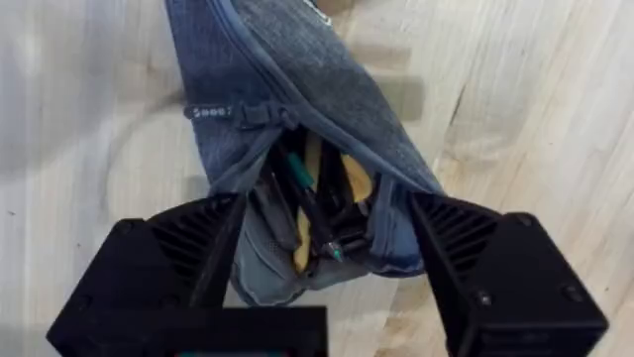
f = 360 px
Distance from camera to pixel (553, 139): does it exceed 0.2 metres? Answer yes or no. yes
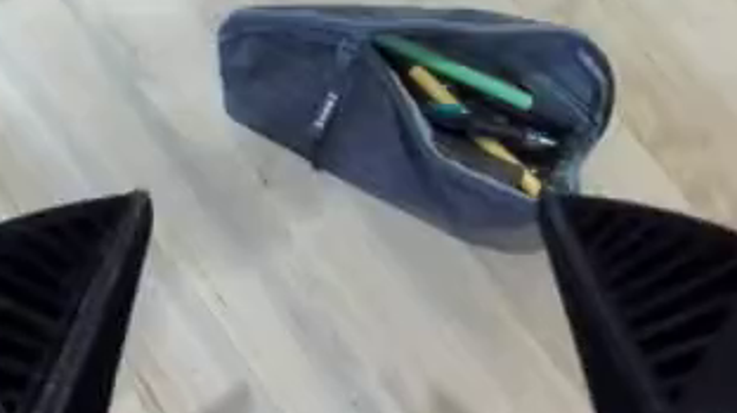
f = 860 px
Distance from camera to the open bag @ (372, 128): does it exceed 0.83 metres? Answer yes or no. no
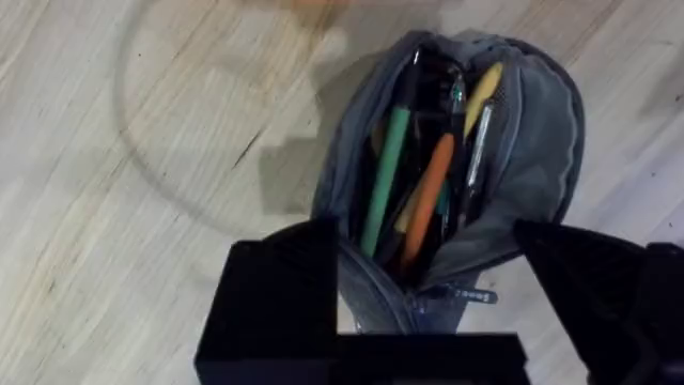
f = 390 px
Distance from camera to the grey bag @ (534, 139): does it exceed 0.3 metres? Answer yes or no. no
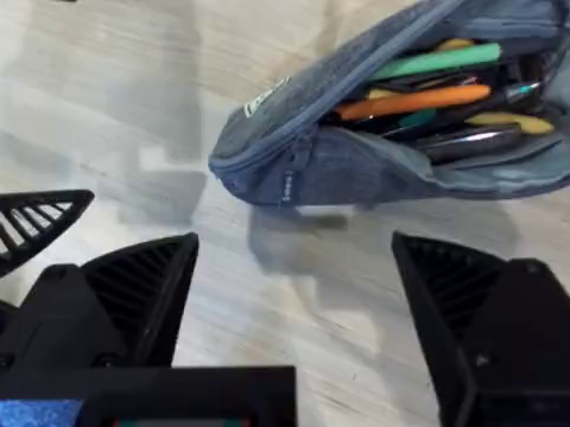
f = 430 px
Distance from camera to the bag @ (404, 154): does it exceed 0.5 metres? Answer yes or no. no
